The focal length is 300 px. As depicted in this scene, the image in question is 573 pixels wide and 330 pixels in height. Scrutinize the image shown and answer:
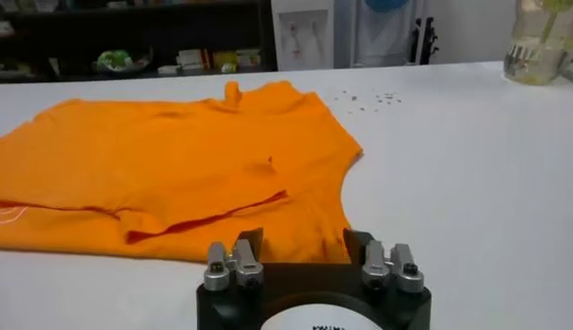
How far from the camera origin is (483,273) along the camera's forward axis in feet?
0.692

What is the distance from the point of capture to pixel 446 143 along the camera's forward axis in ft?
1.150

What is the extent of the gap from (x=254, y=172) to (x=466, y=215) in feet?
0.682

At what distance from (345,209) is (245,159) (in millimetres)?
139

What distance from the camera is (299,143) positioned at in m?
0.373

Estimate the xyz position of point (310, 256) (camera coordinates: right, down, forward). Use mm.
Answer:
(16, 70, 236)

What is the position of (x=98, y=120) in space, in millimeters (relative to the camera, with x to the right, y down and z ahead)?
(-318, -79, 488)

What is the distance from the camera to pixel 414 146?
0.351 meters

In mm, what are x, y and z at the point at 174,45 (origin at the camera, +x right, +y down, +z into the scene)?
(-747, -793, 1906)

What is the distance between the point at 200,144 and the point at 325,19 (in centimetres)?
124.8

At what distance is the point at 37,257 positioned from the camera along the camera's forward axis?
0.258 metres

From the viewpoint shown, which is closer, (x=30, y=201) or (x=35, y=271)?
(x=35, y=271)

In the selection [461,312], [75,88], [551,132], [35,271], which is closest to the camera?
[461,312]

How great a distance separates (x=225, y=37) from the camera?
6.035 feet

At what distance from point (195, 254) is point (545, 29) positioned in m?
0.555

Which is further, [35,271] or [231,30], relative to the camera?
[231,30]

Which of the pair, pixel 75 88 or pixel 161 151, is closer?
pixel 161 151

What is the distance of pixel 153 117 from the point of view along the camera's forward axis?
47.8 centimetres

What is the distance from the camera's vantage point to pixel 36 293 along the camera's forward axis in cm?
22.8

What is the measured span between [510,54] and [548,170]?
0.900ft

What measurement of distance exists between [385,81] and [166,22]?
69.88 inches

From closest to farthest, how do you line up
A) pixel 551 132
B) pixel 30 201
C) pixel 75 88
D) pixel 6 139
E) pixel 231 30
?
1. pixel 30 201
2. pixel 551 132
3. pixel 6 139
4. pixel 75 88
5. pixel 231 30

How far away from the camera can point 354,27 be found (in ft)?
4.980
